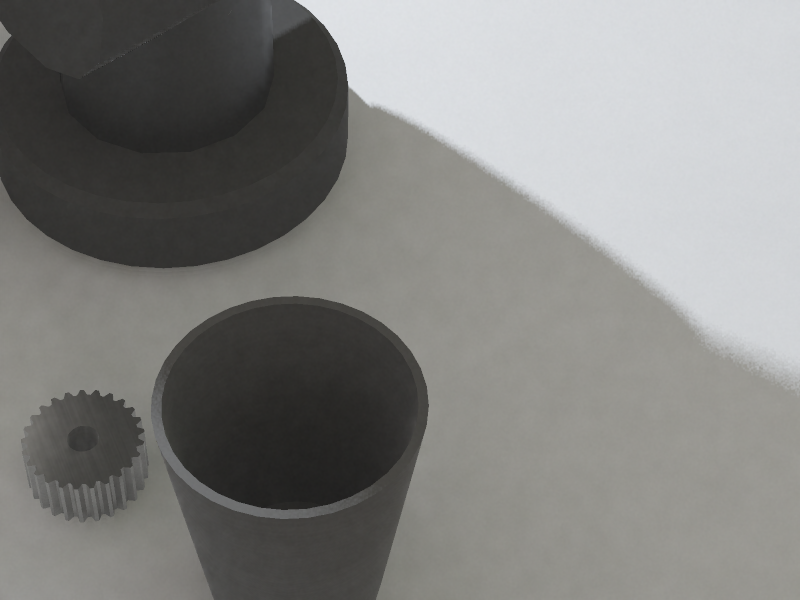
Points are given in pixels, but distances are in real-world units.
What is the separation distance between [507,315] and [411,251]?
4.7 cm

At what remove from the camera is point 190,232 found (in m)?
0.692

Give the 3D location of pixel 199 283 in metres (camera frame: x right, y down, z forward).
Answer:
(-0.074, -0.006, 0.707)

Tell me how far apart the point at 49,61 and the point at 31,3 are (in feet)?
0.075

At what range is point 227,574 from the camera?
22.67 inches

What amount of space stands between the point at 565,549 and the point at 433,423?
6.7 cm

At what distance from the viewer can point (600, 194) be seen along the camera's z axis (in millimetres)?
741

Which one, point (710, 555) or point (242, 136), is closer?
point (710, 555)

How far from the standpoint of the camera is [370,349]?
582 millimetres

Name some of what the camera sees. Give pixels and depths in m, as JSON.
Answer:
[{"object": "gear", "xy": [85, 455], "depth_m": 0.632}]

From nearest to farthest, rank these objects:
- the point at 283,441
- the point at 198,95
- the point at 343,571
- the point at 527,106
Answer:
the point at 343,571 → the point at 283,441 → the point at 198,95 → the point at 527,106

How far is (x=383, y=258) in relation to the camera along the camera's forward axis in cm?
71.7

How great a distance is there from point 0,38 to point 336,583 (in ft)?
1.061

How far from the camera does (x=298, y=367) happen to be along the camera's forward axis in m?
0.599

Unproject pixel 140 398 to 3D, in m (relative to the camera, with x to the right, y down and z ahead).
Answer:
(-0.091, 0.035, 0.672)

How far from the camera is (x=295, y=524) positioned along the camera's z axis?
53.4 cm

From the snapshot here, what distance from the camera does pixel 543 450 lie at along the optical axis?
2.173ft

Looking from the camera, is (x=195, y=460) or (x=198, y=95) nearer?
(x=195, y=460)
